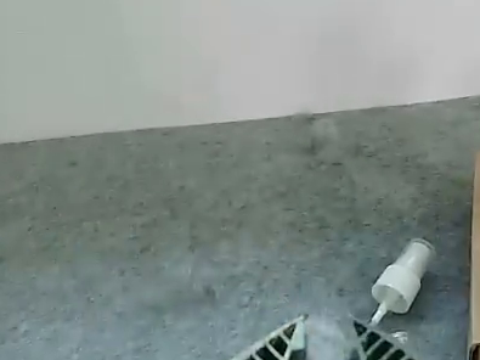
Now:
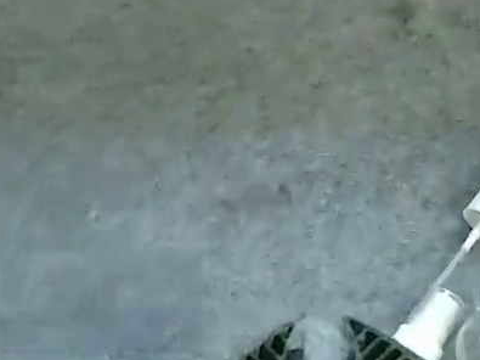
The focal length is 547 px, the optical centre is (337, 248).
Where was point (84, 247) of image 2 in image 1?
out of view
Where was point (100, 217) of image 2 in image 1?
[29, 332]
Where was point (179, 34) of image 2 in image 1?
[120, 180]
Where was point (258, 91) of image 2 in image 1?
[188, 217]
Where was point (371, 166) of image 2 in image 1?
[290, 265]
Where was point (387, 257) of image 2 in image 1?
hidden
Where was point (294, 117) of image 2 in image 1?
[221, 233]
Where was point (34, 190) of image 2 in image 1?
out of view
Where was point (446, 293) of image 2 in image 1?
hidden
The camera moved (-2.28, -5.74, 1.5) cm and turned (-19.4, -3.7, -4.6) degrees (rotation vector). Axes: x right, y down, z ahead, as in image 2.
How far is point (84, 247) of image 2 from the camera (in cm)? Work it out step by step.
In image 1: out of view, so can't triangulate
Estimated depth ≈ 30.0 cm
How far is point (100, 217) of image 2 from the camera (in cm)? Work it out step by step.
In image 1: (29, 332)
Lens distortion: small
Corrected for the turn = (29, 332) rotated by (19.4, 3.7, 4.6) degrees = (72, 122)
Shift in y = 122 − 217 = -95 px
Pixels from centre = 122 − 248 = -126 px
Depth = (focal length × move down − pixels from centre × move ahead) / shift = (547 × (-5.74) − (-126) × 1.5) / (-95) = (-3139.78 − (-189)) / (-95) = -2950.78 / (-95) = 31.1 cm
